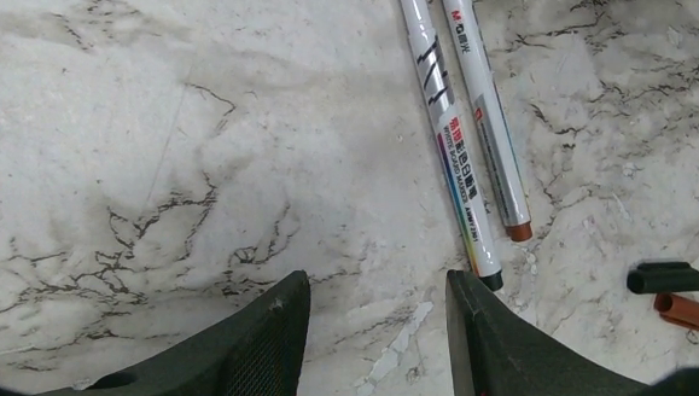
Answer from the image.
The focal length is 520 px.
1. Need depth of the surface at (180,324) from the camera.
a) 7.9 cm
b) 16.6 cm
b
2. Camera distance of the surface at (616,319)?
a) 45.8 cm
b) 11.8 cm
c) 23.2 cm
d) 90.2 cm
c
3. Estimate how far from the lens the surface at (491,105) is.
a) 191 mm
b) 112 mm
a
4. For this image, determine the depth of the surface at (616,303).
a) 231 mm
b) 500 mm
a
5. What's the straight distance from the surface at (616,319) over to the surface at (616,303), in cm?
0.8 cm
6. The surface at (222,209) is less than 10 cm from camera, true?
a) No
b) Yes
a
